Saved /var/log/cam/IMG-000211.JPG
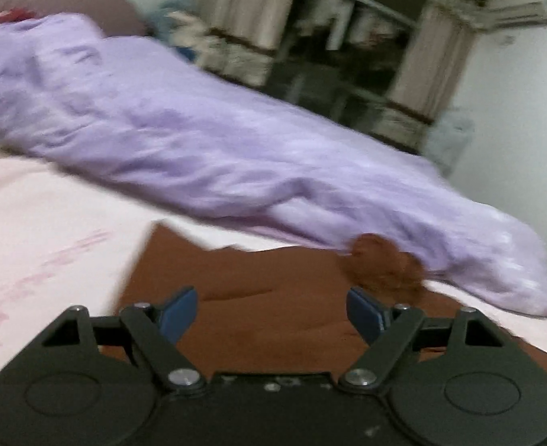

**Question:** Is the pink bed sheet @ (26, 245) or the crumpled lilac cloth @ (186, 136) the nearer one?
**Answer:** The pink bed sheet is nearer.

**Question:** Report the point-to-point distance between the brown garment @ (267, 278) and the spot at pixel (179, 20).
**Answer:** About 236.6 cm apart.

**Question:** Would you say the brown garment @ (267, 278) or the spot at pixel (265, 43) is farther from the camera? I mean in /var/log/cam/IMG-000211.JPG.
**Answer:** It's the spot at pixel (265, 43).

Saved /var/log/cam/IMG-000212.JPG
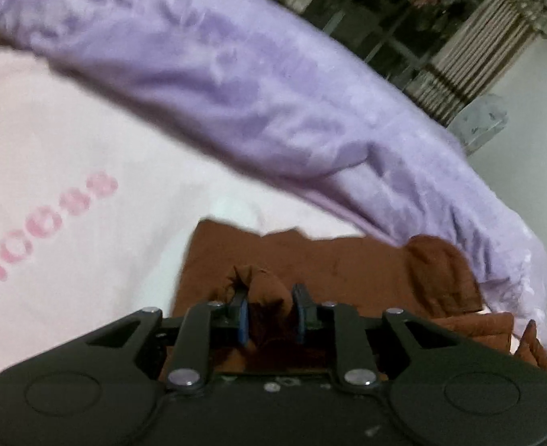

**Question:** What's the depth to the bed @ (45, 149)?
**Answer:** Approximately 18.6 cm.

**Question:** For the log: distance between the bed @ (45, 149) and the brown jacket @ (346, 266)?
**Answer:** Somewhere around 27.6 cm.

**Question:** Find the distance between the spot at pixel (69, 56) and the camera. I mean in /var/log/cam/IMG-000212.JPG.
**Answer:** It's roughly 23.5 cm from the lens.

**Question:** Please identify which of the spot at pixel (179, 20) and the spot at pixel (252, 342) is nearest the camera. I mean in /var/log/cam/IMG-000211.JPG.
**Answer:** The spot at pixel (252, 342) is nearer.

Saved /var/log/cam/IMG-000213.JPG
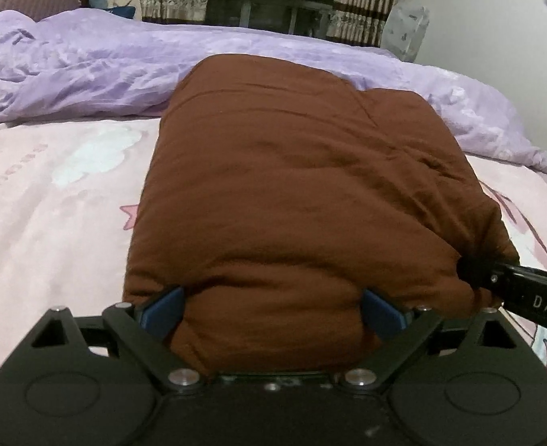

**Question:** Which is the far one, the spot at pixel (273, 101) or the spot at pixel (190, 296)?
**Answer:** The spot at pixel (273, 101) is farther.

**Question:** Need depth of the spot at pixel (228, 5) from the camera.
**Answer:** 275.2 cm, roughly.

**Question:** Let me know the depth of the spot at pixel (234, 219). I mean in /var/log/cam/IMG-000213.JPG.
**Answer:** Looks like 14.3 cm.

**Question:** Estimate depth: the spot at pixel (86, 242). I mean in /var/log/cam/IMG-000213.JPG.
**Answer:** About 22.1 cm.

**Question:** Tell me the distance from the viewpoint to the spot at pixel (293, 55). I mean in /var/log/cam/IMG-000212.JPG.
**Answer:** 46.4 cm, roughly.

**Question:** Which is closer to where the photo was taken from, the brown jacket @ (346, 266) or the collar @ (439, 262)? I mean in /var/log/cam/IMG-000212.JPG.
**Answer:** The brown jacket is closer to the camera.

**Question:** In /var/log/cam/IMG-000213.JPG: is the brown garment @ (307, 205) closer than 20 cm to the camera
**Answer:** yes

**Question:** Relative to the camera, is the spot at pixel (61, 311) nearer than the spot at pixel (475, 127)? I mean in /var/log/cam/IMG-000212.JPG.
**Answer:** yes

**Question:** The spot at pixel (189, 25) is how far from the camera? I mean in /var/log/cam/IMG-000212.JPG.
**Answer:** About 35.5 cm from the camera.

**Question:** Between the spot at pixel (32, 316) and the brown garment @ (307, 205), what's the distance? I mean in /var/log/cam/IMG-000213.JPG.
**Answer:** Best guess: 20.5 cm.

